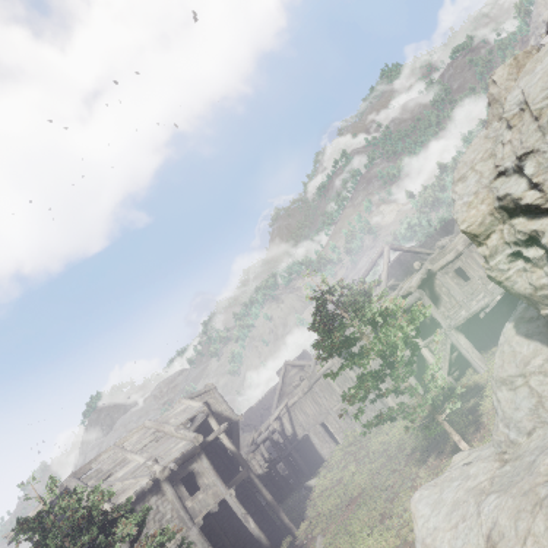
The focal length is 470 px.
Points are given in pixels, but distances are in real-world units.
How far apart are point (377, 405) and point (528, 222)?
2836 centimetres

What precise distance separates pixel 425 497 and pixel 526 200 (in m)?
7.17

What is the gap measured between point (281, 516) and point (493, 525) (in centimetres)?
2268

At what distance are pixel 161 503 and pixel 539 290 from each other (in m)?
22.2

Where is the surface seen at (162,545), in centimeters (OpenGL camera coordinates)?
(-339, -853, -1679)

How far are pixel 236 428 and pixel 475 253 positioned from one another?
19.2 meters

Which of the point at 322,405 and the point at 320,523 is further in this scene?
the point at 322,405

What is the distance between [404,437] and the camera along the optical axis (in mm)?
25950

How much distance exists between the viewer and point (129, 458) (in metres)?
27.5

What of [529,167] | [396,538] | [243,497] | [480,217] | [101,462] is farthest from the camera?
[243,497]

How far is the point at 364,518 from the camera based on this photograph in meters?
19.2

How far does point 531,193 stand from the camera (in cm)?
674

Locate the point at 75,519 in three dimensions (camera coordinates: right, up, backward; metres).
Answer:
(-5.92, -7.32, -16.20)

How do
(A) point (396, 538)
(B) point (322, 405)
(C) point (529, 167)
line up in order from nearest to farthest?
(C) point (529, 167), (A) point (396, 538), (B) point (322, 405)

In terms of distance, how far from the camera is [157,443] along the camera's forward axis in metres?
27.8

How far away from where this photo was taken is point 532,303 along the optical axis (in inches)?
308

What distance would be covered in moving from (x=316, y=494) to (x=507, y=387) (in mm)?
24692

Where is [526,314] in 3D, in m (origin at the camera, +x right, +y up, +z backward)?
(5.74, -0.88, -10.20)

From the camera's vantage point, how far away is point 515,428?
31.3 feet

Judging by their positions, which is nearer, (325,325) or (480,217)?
(480,217)

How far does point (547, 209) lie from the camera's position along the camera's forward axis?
21.8 feet

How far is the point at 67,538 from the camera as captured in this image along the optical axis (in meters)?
16.7

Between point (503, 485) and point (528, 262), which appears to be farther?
point (503, 485)
